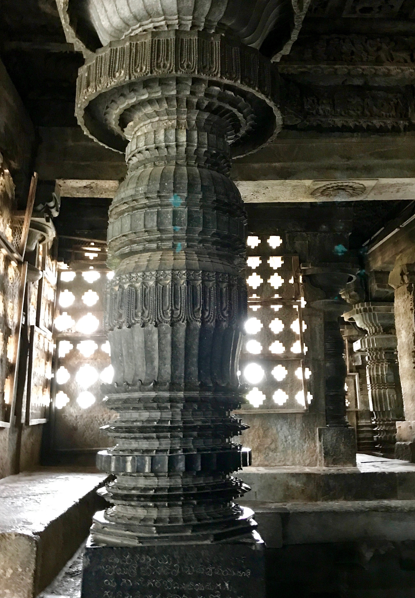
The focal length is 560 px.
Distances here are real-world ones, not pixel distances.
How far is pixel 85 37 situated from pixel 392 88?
3.69 metres

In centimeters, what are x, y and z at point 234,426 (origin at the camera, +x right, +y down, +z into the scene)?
(10, 47, 205)

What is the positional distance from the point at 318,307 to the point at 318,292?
0.61ft

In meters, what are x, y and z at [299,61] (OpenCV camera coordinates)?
(0.75, -1.93, 4.55)

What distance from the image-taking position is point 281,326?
6.66 meters

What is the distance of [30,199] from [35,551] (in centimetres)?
314

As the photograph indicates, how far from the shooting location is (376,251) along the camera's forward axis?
8307mm

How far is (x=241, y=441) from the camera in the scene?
6.14 m

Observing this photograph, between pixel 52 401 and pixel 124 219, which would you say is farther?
pixel 52 401

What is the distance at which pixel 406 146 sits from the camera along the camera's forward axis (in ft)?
17.1

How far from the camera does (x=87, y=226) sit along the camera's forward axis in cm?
657

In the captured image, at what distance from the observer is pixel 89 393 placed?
6.01 m

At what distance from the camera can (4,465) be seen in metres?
4.45

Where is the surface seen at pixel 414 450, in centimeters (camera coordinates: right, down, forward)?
(257, 188, 695)

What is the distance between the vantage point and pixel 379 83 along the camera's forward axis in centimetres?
509

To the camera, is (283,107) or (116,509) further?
(283,107)

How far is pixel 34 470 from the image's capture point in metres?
5.12

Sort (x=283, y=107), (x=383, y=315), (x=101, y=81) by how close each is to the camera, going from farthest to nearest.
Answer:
(x=383, y=315), (x=283, y=107), (x=101, y=81)

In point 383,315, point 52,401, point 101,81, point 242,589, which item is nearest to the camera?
point 242,589

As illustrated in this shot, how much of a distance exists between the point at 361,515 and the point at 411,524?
392mm

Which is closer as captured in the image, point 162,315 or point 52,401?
point 162,315

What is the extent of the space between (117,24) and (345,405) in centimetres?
520

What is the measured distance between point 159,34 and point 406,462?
623 cm
